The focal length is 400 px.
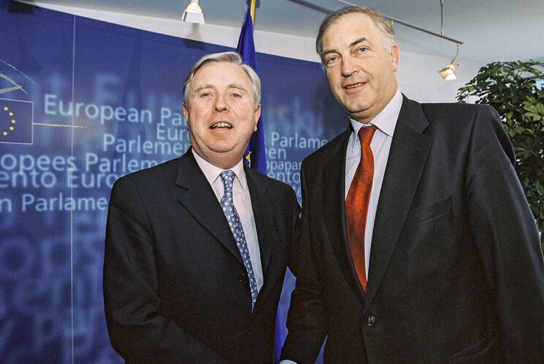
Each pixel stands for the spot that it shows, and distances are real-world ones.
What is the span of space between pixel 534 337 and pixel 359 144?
876 millimetres

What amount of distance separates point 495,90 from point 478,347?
2.78 m

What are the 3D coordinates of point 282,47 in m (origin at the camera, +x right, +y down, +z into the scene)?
(0.12, -1.57, 4.62)

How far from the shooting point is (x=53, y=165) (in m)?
3.08

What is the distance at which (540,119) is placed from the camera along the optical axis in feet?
10.4

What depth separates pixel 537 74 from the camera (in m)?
3.26

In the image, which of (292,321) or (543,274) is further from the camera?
(292,321)

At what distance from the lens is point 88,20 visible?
3207 millimetres

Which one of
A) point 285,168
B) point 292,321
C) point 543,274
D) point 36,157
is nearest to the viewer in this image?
point 543,274

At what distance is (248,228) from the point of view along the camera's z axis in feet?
5.59

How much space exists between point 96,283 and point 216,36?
269cm

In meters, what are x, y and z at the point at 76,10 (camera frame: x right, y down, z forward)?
(-1.78, -1.56, 3.61)

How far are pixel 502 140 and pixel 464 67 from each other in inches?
216

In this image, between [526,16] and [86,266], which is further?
[526,16]

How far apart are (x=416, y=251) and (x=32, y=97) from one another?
2.99 meters

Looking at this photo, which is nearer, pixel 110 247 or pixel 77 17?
pixel 110 247

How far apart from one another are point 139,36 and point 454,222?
3.08 metres

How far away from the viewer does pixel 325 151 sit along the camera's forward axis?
1.76 meters

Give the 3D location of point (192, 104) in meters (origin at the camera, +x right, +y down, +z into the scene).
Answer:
(-0.35, -0.34, 1.74)

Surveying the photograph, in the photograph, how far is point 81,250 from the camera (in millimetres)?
3182

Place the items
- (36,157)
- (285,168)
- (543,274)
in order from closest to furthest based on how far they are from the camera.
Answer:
(543,274)
(36,157)
(285,168)

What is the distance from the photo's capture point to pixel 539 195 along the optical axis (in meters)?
3.39

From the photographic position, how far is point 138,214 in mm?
1475
